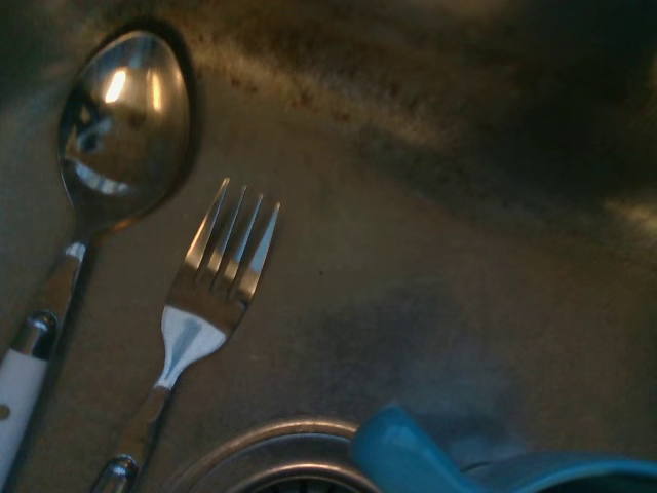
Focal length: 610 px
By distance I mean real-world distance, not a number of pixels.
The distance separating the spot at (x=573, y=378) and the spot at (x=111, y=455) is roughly 146 millimeters.
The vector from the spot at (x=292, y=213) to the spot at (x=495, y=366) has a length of 81 millimeters.
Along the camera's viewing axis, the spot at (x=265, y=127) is 203 millimeters out.
